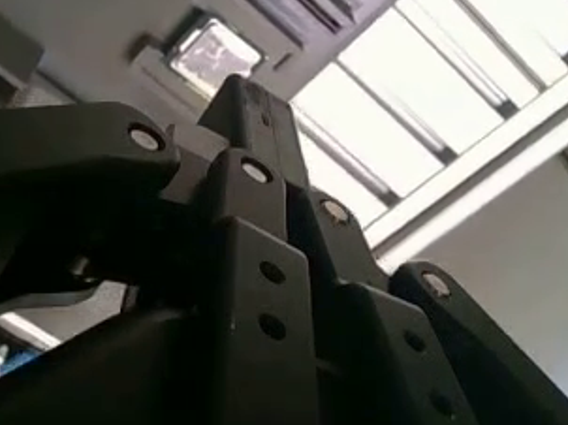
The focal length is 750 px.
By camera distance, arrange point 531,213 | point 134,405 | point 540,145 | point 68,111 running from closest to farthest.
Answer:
point 134,405 → point 68,111 → point 540,145 → point 531,213

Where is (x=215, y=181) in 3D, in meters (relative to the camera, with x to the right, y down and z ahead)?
(-0.011, -0.005, 0.114)

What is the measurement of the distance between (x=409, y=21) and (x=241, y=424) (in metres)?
0.319

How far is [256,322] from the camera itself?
83 mm

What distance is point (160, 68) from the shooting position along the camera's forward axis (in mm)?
349

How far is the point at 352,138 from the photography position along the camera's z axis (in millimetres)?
398

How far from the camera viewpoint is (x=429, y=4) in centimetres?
35.4

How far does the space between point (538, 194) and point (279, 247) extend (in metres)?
0.619

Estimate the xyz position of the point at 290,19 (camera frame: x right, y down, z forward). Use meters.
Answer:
(0.003, -0.090, 0.343)

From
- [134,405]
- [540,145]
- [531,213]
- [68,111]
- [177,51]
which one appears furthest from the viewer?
[531,213]

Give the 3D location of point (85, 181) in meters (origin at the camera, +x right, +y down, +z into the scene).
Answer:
(-0.027, -0.004, 0.098)

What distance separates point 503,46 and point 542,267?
1.312 ft

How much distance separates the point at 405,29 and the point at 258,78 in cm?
7.6

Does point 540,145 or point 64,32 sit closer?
point 64,32

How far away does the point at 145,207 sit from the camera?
108mm

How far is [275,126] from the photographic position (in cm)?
14.5

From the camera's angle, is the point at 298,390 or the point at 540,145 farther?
the point at 540,145

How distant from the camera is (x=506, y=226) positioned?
2.277ft

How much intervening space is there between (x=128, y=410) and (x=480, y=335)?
0.057m

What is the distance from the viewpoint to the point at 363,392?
8.9 cm

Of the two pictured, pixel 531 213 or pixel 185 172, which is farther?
pixel 531 213

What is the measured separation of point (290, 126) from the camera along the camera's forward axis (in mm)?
150

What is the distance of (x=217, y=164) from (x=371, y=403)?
48 millimetres
